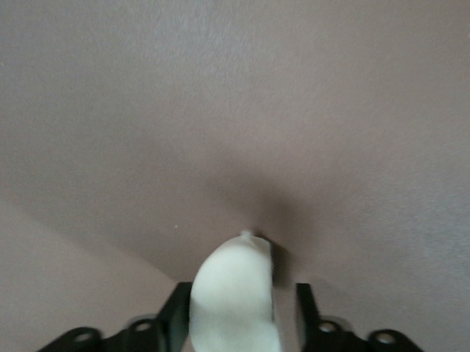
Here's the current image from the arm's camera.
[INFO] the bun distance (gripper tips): 3.2 cm
